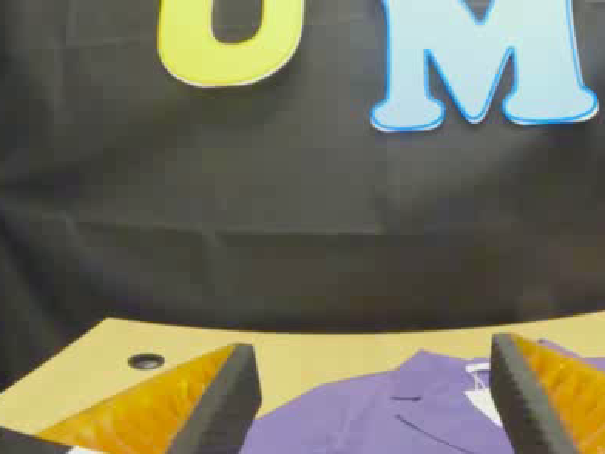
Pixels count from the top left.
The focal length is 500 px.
1. What distance separates the spot at pixel (x=19, y=337) from the camera?
~110.8 cm
2. Guess how far the spot at pixel (x=315, y=136) is from the lens.
~88.6 cm
3. How far into the scene is the spot at pixel (x=142, y=65), counting from the camera?
~92.2 cm
4. In terms of distance from the camera, does the spot at pixel (x=128, y=314) exceed the spot at pixel (x=389, y=175)? True or false?
True
5. Is the spot at pixel (x=525, y=71) less than 54 cm away from where the picture was taken? True or false?
False
6. Find the distance between the spot at pixel (x=212, y=173) and the camera.
~93.6 cm
7. Report the point-to-point distance between the spot at pixel (x=128, y=314) and the spot at pixel (x=212, y=173).
~41.6 cm
8. Could you tell me how far apart the spot at pixel (x=19, y=337) and the spot at pixel (x=525, y=71) really are?
~135.4 cm
